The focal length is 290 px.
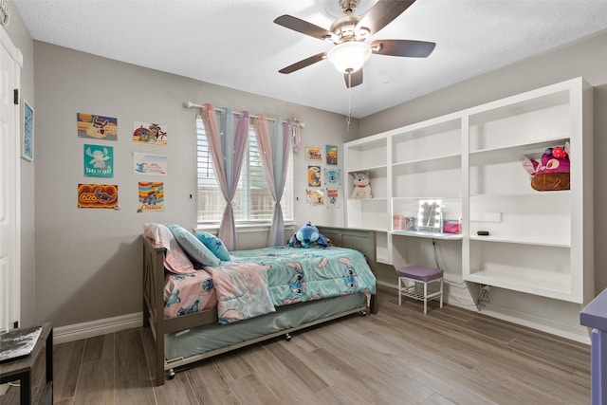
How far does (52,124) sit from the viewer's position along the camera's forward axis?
2.40m

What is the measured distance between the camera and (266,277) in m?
2.29

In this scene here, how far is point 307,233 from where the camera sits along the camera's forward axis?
132 inches

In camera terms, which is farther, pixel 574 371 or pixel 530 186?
pixel 530 186

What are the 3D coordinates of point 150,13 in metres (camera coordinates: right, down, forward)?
(-1.08, -1.33, 2.04)

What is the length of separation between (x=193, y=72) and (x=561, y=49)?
3373 mm

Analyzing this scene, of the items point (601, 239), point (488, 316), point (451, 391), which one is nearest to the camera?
point (451, 391)

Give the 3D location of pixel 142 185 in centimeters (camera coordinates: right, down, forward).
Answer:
(-153, -16, 275)

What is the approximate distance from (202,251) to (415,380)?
1.71 m

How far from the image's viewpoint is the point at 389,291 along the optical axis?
3.75m

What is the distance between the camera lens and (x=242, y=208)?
11.0 ft

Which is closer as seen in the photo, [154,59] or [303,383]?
[303,383]

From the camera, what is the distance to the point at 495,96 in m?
2.92

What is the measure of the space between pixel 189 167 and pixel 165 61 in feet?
3.30

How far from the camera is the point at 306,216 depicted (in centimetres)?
387

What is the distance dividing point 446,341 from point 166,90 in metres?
3.44

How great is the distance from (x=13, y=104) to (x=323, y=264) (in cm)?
251

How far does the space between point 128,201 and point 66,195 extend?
0.45 m

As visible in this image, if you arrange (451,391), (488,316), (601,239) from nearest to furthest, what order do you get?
(451,391), (601,239), (488,316)

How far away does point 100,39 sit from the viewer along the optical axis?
2332 millimetres

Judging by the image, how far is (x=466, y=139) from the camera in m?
2.88

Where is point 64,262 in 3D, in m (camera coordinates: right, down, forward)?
(-2.01, 0.50, 2.43)

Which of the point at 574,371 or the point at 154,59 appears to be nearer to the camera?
the point at 574,371
